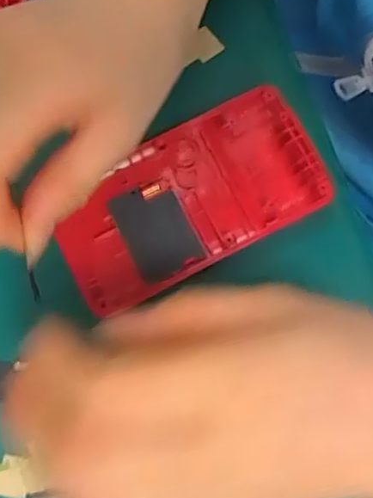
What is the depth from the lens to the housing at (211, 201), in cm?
28.2
